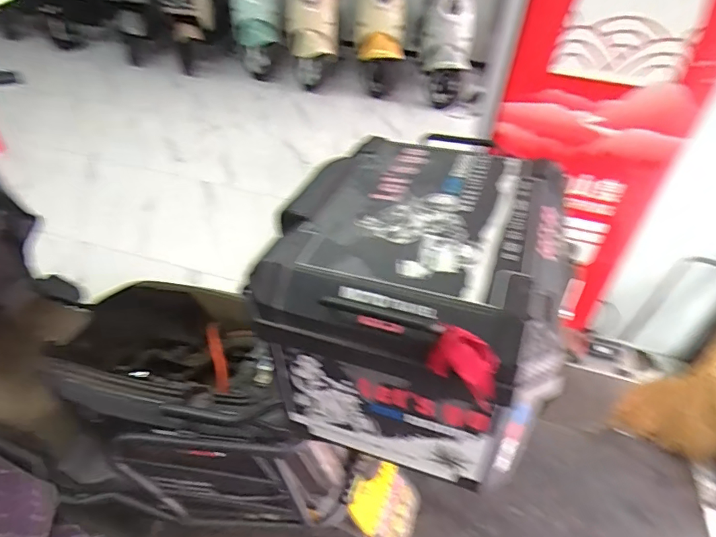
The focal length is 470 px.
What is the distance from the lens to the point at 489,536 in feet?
4.745

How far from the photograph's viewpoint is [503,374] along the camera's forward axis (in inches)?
18.37

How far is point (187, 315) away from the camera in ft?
3.979

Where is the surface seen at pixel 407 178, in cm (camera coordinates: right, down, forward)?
(7.2, -13.1, 68.7)

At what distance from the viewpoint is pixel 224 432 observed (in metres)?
0.861

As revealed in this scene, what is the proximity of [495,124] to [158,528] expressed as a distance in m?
1.611

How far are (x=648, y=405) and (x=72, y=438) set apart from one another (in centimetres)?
183.9

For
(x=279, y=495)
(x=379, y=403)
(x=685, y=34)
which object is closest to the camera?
(x=379, y=403)

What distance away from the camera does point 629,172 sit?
1562mm

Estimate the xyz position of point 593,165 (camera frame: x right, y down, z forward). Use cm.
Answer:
(78.4, -34.2, 157.0)

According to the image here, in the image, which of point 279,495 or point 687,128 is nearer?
point 279,495

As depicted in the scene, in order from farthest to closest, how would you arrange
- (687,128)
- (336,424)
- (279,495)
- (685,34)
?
(687,128)
(685,34)
(279,495)
(336,424)

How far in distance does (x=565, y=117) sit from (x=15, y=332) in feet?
5.717

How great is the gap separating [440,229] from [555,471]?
45.74 inches

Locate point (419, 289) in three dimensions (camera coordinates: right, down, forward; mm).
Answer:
(65, 23, 504)

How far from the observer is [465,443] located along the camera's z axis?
563 mm

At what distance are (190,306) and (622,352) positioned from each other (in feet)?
4.553

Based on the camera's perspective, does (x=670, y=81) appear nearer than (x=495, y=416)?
No

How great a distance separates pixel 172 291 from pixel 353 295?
0.837 m

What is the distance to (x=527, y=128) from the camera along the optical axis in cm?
155.3

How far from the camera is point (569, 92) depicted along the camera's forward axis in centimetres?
146.1

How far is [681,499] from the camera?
5.166 feet

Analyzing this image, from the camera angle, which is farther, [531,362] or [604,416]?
[604,416]
